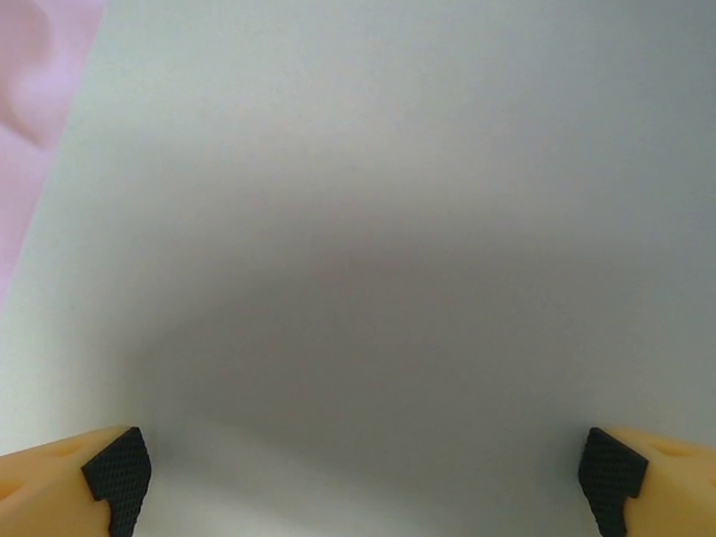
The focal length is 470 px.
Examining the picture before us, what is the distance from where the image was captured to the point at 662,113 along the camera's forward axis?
3.36 inches

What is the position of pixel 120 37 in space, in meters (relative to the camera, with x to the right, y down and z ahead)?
(-0.045, -0.044, 0.089)

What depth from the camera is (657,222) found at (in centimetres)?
8.7

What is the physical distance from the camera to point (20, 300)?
0.10 meters

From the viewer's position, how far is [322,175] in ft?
0.29

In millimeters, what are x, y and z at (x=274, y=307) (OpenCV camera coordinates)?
(-16, 8, 92)

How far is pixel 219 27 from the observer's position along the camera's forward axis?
0.09 metres

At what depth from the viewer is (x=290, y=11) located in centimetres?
8.7

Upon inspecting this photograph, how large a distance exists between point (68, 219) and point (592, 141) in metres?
0.10

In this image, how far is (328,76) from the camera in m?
0.09

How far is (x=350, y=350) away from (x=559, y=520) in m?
0.06

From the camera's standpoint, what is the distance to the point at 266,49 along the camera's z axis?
0.09 metres

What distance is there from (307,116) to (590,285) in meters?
0.06

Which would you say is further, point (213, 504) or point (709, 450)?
point (213, 504)

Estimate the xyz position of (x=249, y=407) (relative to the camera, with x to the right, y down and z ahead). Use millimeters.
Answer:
(-22, 28, 95)

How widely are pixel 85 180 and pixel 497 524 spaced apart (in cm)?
10.8

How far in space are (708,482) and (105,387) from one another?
0.351 feet

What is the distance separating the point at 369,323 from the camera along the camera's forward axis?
0.301 ft

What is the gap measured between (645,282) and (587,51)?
45 mm
